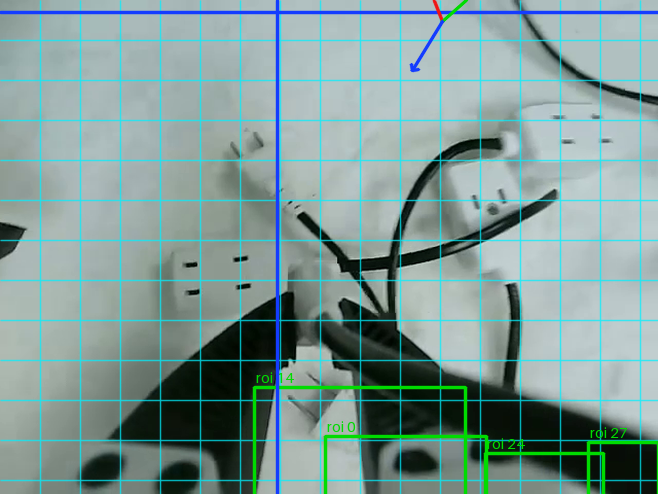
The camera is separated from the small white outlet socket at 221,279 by 21.7 cm.
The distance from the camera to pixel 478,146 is 22.2 cm.
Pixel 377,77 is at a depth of 24.2 cm.
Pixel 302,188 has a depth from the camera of 22.8 cm.
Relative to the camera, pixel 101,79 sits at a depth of 25.3 cm.
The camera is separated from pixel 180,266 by 21.8 cm.
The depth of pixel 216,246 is 22.2 cm.
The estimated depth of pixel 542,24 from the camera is 24.5 cm.
